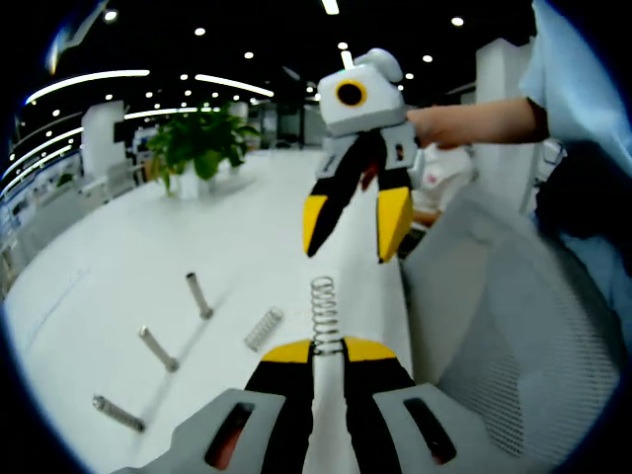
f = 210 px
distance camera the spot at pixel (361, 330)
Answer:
203 mm
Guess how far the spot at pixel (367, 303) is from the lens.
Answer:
236 mm
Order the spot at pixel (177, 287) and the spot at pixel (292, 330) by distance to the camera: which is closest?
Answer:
the spot at pixel (292, 330)
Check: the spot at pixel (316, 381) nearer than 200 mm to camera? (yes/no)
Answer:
yes
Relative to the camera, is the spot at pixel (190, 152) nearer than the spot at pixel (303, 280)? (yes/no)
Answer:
no
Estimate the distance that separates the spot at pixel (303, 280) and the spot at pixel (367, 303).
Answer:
87 mm
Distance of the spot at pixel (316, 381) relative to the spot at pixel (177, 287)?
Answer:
217 mm
